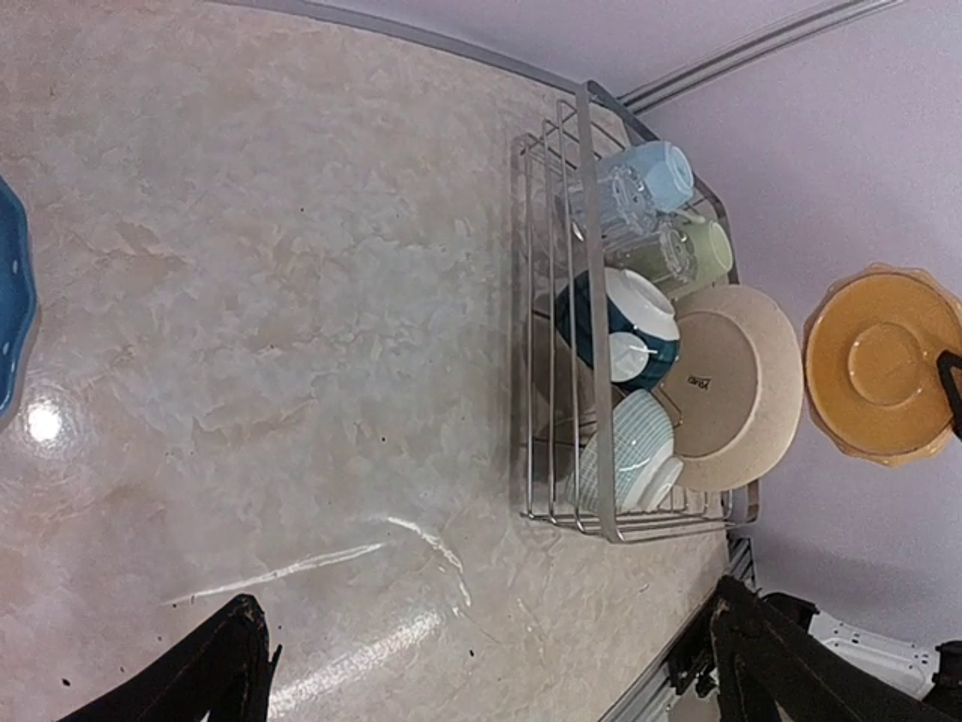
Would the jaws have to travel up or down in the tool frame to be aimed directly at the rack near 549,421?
Down.
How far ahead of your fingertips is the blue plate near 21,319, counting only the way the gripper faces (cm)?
~11.9 cm.
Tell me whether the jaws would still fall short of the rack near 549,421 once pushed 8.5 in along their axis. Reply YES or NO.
YES.
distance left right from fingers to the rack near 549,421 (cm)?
6.0 cm to the right.
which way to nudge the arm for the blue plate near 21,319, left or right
Left.
